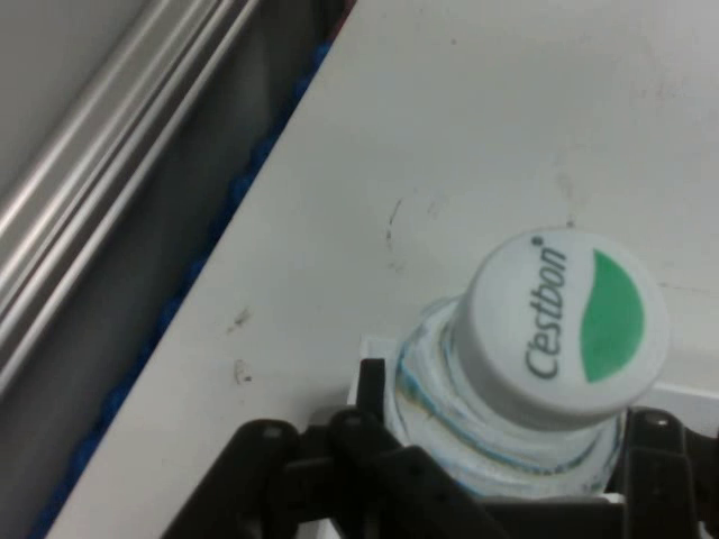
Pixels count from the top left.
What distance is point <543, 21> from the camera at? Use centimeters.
about 54.8 cm

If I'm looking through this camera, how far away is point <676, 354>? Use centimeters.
about 41.9 cm

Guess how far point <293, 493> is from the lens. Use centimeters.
about 12.6 cm

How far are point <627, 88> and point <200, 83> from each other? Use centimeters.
about 32.0 cm

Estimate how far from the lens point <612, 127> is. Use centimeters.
about 50.0 cm

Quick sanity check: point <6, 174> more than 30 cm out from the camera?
yes

